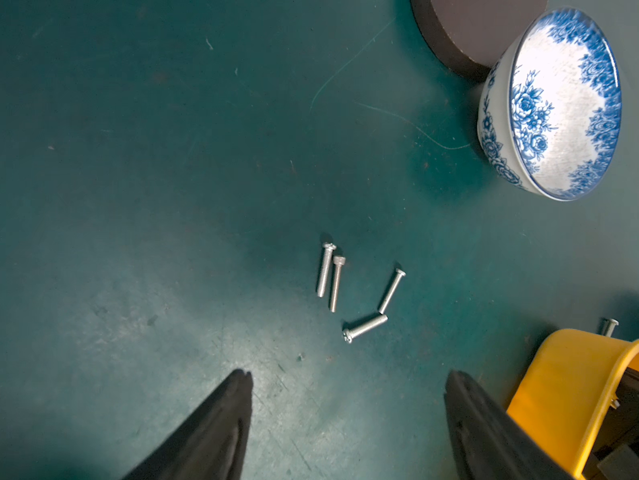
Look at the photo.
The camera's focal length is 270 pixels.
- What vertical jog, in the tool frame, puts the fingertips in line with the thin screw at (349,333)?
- The up/down move of the end effector in its own frame that lines it up with the thin screw at (349,333) is 4.9 cm down.
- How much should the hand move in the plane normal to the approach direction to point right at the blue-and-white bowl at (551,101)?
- Shift 16.5 cm to the right and 7.9 cm up.
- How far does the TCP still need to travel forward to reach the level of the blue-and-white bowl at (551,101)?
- Looks like 18.1 cm.
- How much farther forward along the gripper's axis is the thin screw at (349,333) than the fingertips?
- About 7.1 cm, forward only.
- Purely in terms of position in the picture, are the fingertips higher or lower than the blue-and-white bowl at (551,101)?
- In the picture, the fingertips appear lower than the blue-and-white bowl at (551,101).
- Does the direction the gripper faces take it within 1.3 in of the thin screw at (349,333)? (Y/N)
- N.
